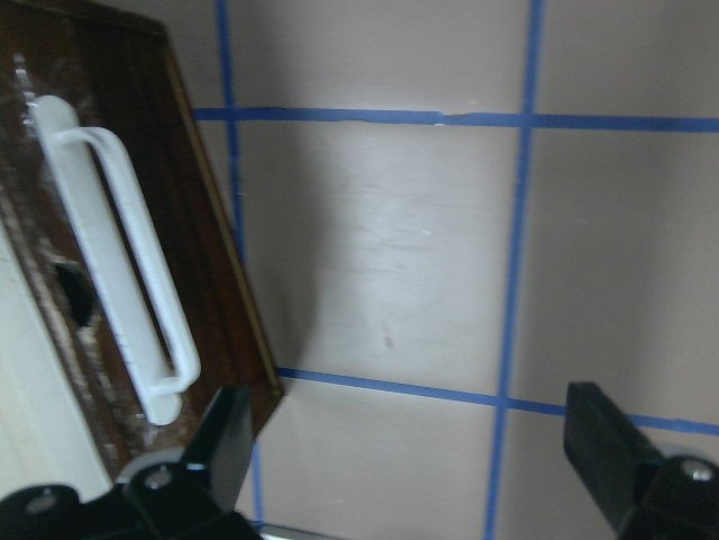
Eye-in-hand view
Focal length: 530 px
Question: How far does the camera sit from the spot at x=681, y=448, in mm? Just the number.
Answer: 439

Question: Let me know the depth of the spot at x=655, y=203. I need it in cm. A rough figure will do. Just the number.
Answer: 39

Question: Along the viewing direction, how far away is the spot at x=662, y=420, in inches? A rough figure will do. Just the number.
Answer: 17

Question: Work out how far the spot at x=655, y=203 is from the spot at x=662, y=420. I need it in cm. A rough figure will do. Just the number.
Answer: 18

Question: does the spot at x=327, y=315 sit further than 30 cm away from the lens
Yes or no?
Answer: Yes

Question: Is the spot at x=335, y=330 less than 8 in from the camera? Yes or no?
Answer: No

